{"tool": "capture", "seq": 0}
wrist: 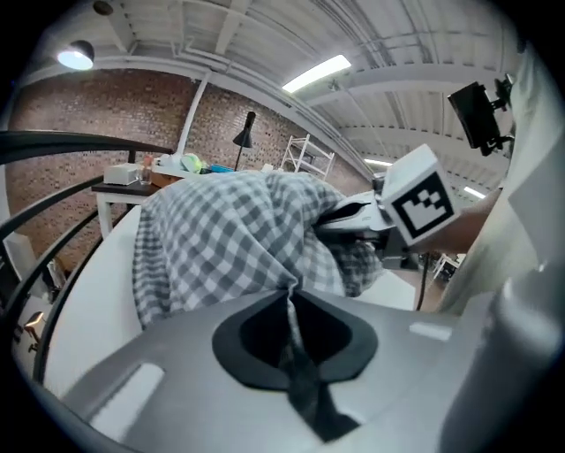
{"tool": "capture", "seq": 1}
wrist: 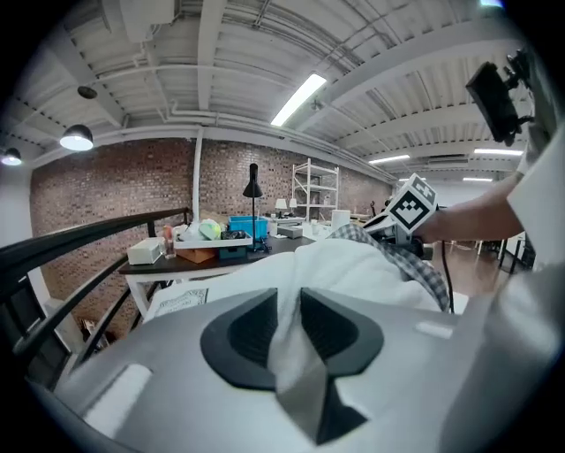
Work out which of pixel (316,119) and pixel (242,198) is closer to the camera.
pixel (316,119)
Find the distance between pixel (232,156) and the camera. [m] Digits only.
2.53
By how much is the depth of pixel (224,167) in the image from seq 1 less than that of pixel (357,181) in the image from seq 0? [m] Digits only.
2.56
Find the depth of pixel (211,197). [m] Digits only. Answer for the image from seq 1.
2.45
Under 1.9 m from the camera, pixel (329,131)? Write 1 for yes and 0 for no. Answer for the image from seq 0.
0
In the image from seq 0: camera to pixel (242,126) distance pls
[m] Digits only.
2.28
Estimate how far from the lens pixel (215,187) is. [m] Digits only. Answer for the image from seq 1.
2.45
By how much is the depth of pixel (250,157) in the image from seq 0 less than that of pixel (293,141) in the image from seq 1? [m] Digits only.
0.42
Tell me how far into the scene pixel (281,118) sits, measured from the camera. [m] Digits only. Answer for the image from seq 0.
2.58
